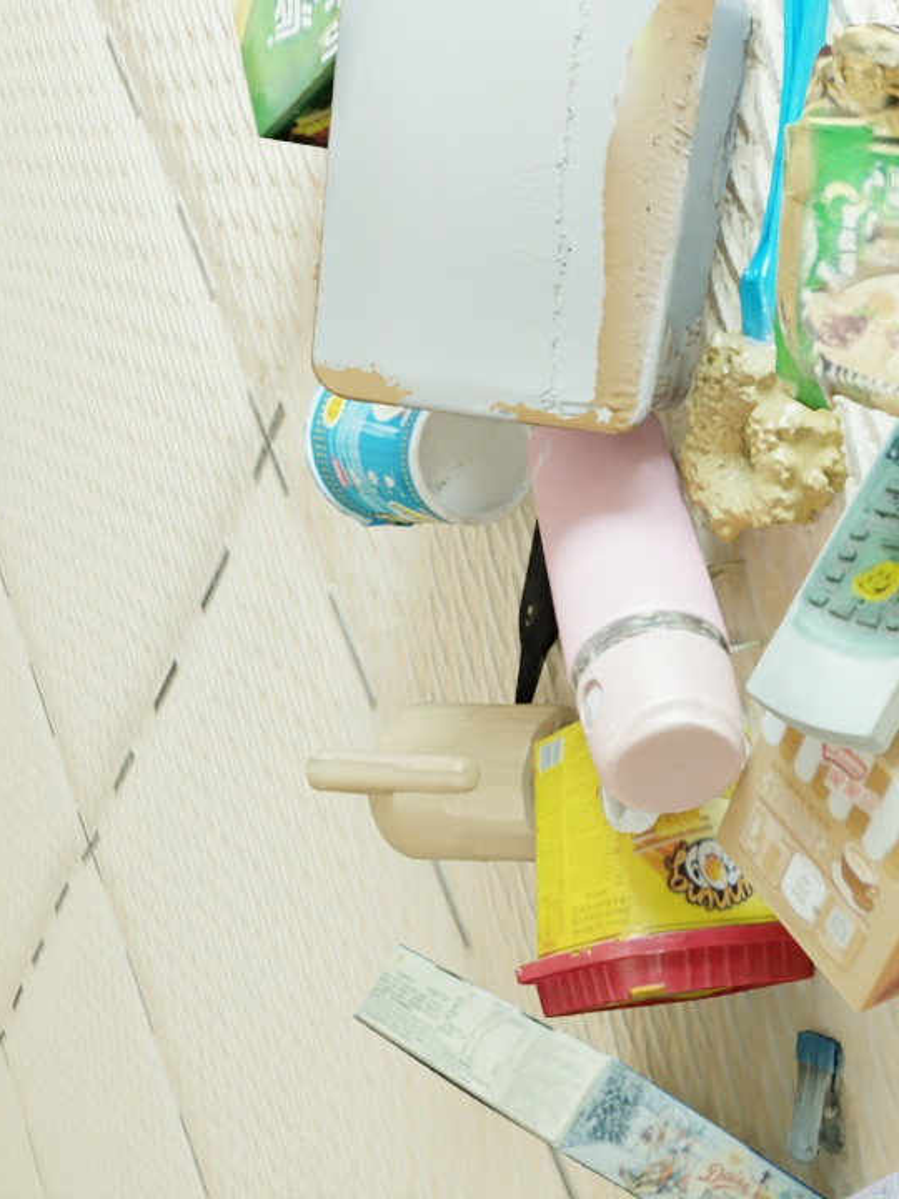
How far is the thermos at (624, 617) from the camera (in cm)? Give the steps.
Edge pixels: (592, 431), (679, 813)
True size across the line of sight ≈ 16.3 cm
Apparent size = √((679 - 592)² + (813 - 431)²) = 392 px
Focal length ≈ 1530 px
Distance from the camera = focal length · true size / apparent size = 1530 · 16.3 / 392 = 63.6 cm
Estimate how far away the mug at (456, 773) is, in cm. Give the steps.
Edge pixels: (306, 777), (573, 713)
True size across the line of sight ≈ 13.7 cm
Apparent size = √((573 - 306)² + (777 - 713)²) = 275 px
Distance from the camera = focal length · true size / apparent size = 1530 · 13.7 / 275 = 76.2 cm
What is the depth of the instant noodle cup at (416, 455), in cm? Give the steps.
Edge pixels: (306, 449), (528, 490)
True size across the line of sight ≈ 11.4 cm
Apparent size = √((528 - 306)² + (490 - 449)²) = 226 px
Distance from the camera = focal length · true size / apparent size = 1530 · 11.4 / 226 = 77.2 cm
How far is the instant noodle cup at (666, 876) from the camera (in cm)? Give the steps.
Edge pixels: (517, 968), (812, 968)
True size across the line of sight ≈ 13.1 cm
Apparent size = 812 - 517 = 295 px
Distance from the camera = focal length · true size / apparent size = 1530 · 13.1 / 295 = 67.9 cm
